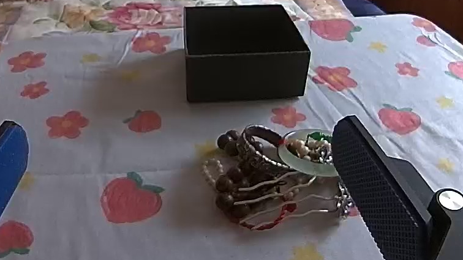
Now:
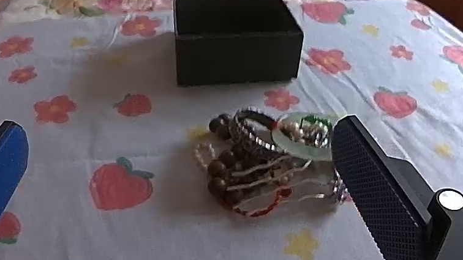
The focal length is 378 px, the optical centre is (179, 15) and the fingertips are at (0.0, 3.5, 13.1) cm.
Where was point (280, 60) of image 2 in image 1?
[288, 77]
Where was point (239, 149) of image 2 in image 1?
[247, 165]
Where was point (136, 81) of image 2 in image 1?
[147, 98]
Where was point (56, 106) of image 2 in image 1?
[68, 121]
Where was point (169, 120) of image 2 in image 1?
[179, 136]
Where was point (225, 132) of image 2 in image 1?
[233, 149]
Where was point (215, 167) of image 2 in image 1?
[223, 182]
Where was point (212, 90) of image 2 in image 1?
[221, 107]
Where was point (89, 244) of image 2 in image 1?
[99, 254]
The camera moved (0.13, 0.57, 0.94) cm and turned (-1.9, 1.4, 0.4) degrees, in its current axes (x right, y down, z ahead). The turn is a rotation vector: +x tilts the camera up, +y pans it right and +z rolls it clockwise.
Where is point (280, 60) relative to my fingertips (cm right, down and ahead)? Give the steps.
Same point in image 1: (288, 77)
Lens distortion: small
Without the rotation = (288, 77) rotated by (1.9, -1.4, -0.4) degrees = (278, 63)
Parallax in y = 63 - 60 = 3 px, too small to triangulate
Depth ≈ 37.0 cm
Right of the camera ≈ 10.2 cm
Down from the camera ≈ 4.5 cm
From the fingertips = (right, down, depth) - fingertips = (10.2, 4.5, 37.0) - (0.0, 3.5, 13.1) = (10.2, 1.0, 23.9) cm
Between the fingers? no
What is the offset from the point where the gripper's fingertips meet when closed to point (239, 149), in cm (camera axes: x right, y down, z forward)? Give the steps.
Same point in image 1: (247, 165)
Lens distortion: too large to triangulate
Depth ≈ 27.5 cm
Right of the camera ≈ 4.6 cm
Down from the camera ≈ 10.3 cm
From the fingertips = (right, down, depth) - fingertips = (4.6, 10.3, 27.5) - (0.0, 3.5, 13.1) = (4.6, 6.8, 14.4) cm
Between the fingers? no
